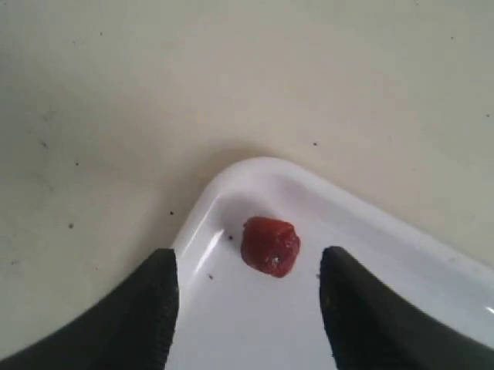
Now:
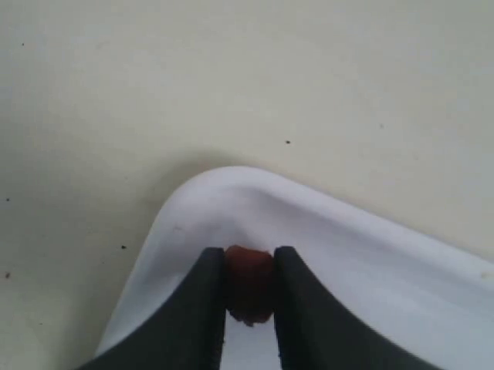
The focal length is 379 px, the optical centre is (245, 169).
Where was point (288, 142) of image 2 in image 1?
[315, 144]
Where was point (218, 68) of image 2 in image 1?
[261, 77]
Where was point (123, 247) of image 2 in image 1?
[171, 213]
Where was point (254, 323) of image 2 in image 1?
[277, 275]
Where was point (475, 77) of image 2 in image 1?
[463, 108]
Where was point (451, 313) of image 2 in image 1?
[424, 285]
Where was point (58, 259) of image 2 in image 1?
[116, 216]
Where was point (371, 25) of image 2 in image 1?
[388, 58]
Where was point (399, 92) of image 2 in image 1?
[404, 113]
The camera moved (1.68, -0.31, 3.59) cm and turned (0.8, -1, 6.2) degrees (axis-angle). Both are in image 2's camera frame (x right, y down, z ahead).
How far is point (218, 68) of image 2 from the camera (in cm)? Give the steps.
In image 1: (261, 77)
Lens distortion: small
Without the rotation = (261, 77) rotated by (-0.8, 1, -6.2) degrees = (258, 81)
Disparity in x = 258 - 218 = 40 px
Pixels from centre = 258 - 245 = 13 px
Depth = (focal length * move right - pixels from centre * move ahead) / disparity = (379 * 1.68 - 13 * 3.59) / 40 = (636.72 - 46.67) / 40 = 590.05 / 40 = 14.8 cm
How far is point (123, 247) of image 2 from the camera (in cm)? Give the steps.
In image 1: (171, 213)
Lens distortion: small
Without the rotation = (171, 213) rotated by (-0.8, 1, -6.2) degrees = (183, 226)
Disparity in x = 183 - 123 = 60 px
Pixels from centre = 183 - 245 = -62 px
Depth = (focal length * move right - pixels from centre * move ahead) / disparity = (379 * 1.68 - (-62) * 3.59) / 60 = (636.72 - (-222.58)) / 60 = 859.3 / 60 = 14.3 cm
